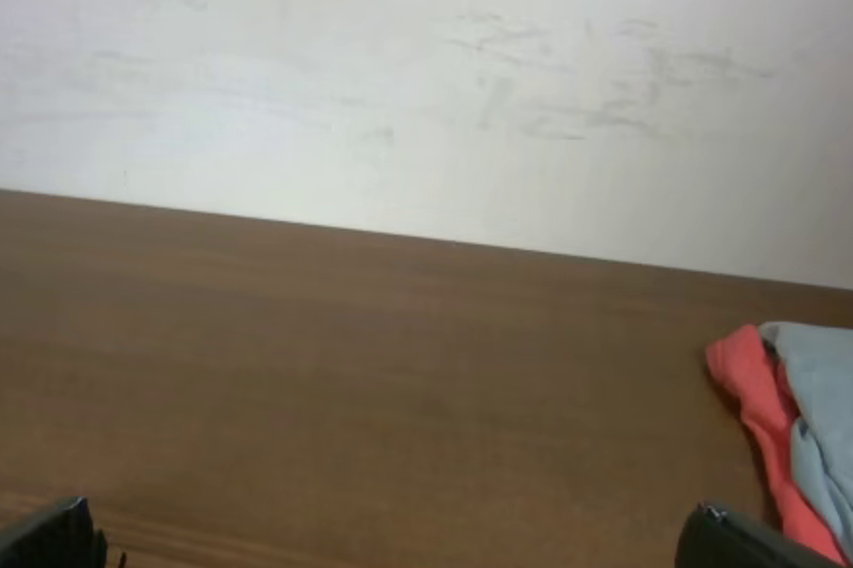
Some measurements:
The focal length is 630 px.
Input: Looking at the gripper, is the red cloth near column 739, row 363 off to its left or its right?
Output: right
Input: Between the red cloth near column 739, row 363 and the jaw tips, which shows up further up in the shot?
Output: the red cloth near column 739, row 363
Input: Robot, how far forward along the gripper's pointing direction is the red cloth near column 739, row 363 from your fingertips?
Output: 29.3 centimeters
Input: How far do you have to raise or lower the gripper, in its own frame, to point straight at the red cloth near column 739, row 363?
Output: 14.1 centimeters down
